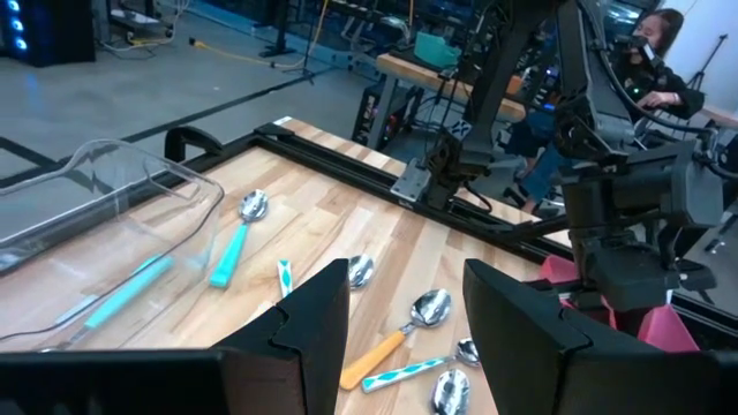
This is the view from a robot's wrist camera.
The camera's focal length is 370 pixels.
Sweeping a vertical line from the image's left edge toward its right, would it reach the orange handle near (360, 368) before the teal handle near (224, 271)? no
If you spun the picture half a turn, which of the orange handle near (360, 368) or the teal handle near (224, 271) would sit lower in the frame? the teal handle
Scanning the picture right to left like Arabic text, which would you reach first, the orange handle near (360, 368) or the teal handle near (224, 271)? the orange handle
